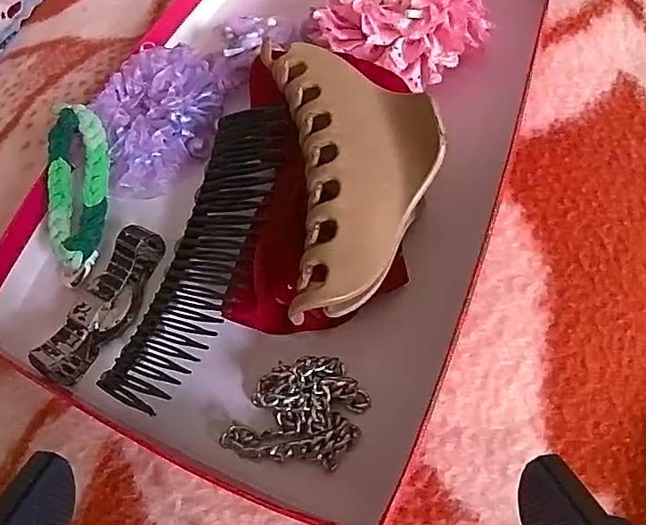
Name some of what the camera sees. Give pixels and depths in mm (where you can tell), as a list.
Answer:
- red-rimmed box [511, 117]
- green braided bracelet [80, 187]
- black comb [200, 259]: 220 mm
- metal chain [299, 412]
- watch [97, 322]: 219 mm

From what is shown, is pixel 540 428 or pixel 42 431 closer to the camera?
pixel 540 428

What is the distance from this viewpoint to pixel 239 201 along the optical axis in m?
0.218

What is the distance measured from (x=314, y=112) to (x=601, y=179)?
126 millimetres

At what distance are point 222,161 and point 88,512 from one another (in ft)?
0.505

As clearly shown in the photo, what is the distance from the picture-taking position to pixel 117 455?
0.193 m

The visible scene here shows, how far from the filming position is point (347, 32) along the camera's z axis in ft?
0.796

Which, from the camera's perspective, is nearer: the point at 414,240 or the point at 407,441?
the point at 407,441

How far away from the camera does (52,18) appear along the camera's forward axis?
1.313ft

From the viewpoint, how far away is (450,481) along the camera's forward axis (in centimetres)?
17.1

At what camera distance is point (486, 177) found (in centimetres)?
21.6

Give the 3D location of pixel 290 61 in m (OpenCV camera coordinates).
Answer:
(-0.013, -0.083, 0.216)

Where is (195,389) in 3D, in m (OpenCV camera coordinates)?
(-0.048, 0.048, 0.202)

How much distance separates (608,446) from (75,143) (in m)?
0.270

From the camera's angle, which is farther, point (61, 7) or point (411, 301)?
point (61, 7)

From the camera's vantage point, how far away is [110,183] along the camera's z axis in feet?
0.814

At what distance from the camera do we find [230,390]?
0.199 meters

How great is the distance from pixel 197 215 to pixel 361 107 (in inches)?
3.28
